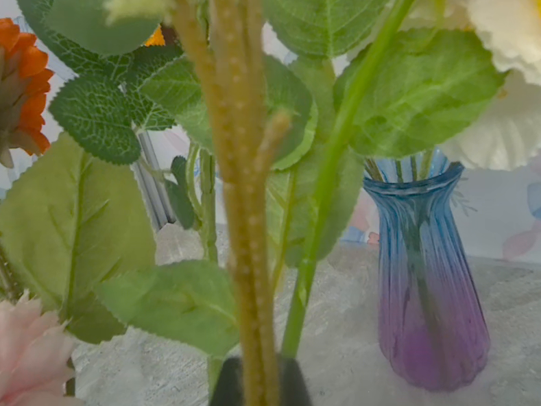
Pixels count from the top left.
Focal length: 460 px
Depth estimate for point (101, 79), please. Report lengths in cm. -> 14.5 cm
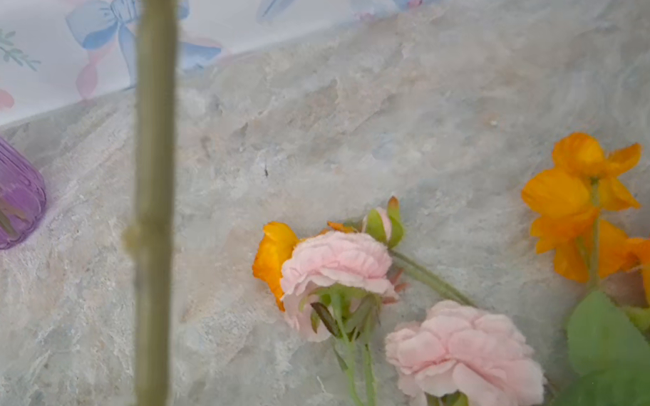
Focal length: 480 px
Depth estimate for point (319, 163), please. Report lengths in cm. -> 45.3 cm
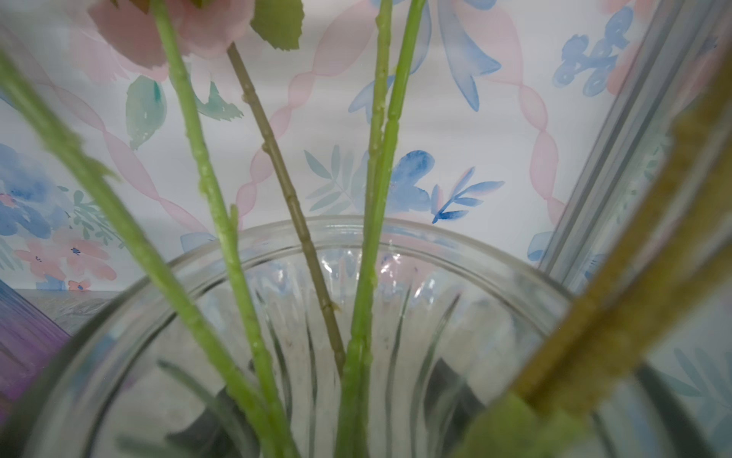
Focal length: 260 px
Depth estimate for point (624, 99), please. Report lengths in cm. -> 29.3 cm
